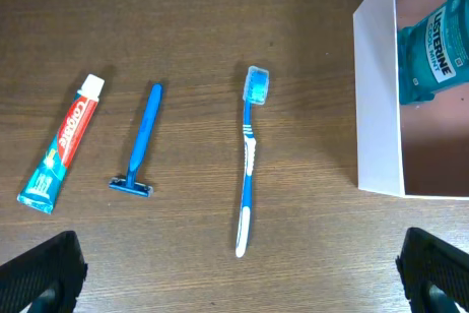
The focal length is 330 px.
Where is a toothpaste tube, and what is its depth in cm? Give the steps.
Location: (39, 194)
Edge pixels: (33, 207), (89, 74)
Apparent size = sqrt((89 - 33)^2 + (207 - 74)^2) = 144 px
Real size ≈ 14.1 cm
Depth = focal length * real size / apparent size = 330 * 14.1 / 144 = 32.3 cm
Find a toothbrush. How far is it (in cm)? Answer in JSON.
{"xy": [256, 87], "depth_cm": 33.3}
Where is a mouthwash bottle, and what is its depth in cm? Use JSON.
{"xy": [463, 47], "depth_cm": 23.3}
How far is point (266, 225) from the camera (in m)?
0.332
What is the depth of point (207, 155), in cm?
33.9
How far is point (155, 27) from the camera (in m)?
0.355
